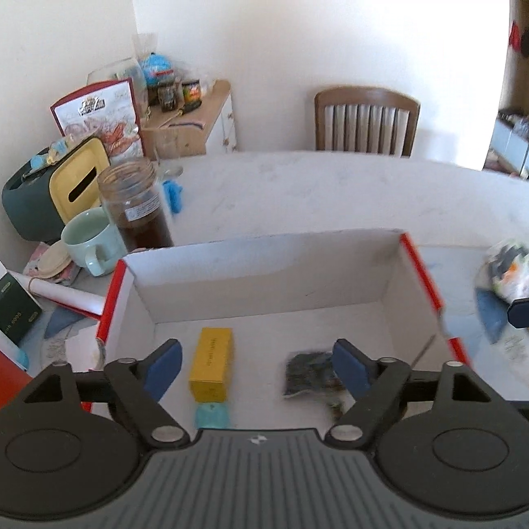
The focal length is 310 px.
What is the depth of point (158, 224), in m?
0.297
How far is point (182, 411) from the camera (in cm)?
27.3
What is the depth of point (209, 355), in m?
0.272
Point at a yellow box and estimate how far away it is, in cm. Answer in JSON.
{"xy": [210, 370], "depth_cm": 25.8}
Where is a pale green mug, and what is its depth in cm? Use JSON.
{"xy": [94, 245], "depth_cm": 35.8}
